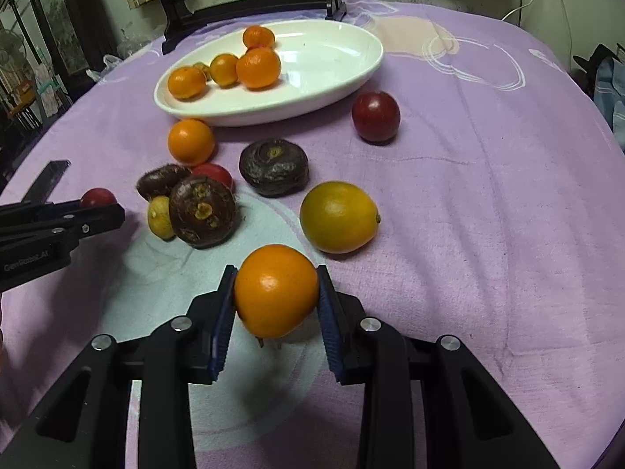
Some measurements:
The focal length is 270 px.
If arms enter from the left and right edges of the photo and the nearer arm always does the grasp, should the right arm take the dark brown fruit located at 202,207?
no
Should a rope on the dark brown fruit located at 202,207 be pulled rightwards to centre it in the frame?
yes
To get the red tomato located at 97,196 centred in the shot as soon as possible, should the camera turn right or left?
left
